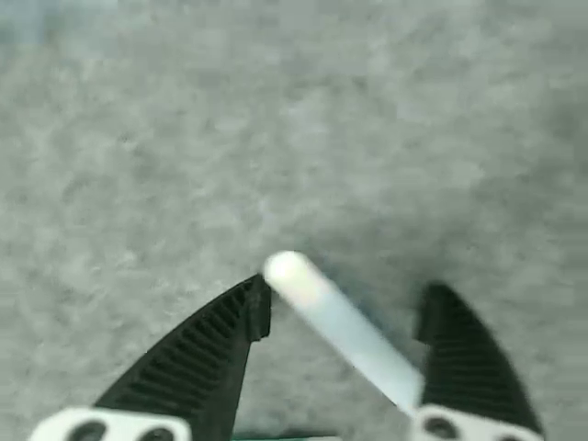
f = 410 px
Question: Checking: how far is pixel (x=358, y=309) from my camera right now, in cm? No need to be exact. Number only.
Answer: 12

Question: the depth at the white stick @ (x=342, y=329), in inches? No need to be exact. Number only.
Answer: 5

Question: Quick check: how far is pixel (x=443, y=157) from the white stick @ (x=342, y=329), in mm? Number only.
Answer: 53

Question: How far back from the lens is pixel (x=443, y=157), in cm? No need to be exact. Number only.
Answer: 10

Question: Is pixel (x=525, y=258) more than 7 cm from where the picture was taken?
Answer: yes

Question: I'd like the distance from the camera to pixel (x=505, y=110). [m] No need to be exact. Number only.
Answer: 0.09

